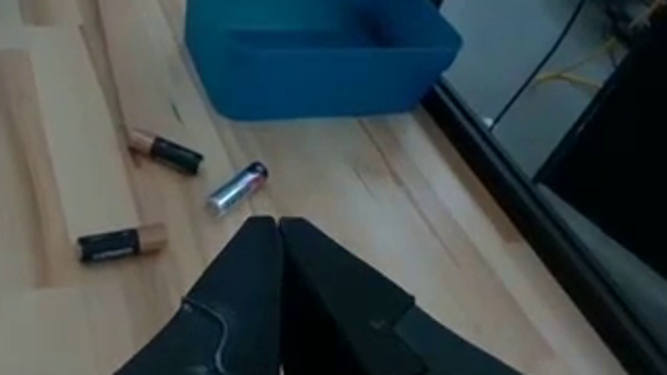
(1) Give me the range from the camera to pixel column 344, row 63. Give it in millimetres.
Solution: 466 millimetres.
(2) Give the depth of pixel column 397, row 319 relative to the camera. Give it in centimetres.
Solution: 7.4 centimetres.
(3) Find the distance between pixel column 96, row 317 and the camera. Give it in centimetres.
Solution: 33.2 centimetres.
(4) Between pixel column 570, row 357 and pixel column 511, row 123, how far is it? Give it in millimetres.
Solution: 1789 millimetres.
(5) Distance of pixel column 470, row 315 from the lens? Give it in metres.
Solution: 0.420 metres.
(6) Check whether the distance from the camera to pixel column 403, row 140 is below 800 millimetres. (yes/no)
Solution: Yes.
